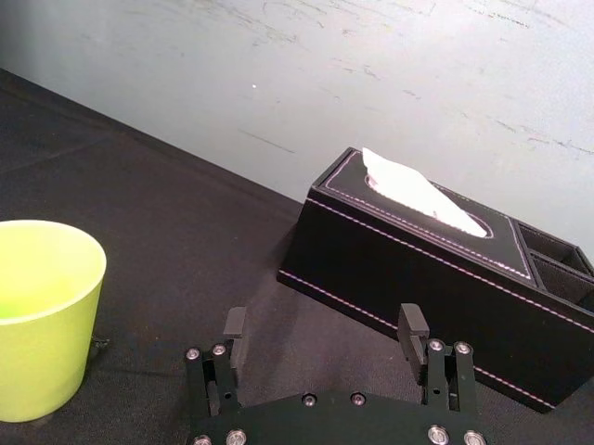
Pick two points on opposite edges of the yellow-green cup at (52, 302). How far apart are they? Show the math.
Actual size ≈ 9.2 cm
Edge pixels: (52, 222), (52, 411)
Size in pixels = 411 − 222 = 189 px
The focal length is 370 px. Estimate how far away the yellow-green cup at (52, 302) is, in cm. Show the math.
Distance from the camera = focal length × actual size ÷ size in pixels = 370 × 9.2 ÷ 189 = 18.0 cm
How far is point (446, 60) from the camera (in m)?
0.546
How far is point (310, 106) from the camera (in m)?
0.644
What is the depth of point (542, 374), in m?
0.266
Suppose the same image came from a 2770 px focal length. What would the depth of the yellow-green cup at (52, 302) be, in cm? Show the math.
Distance from the camera = focal length × actual size ÷ size in pixels = 2770 × 9.2 ÷ 189 = 134.8 cm
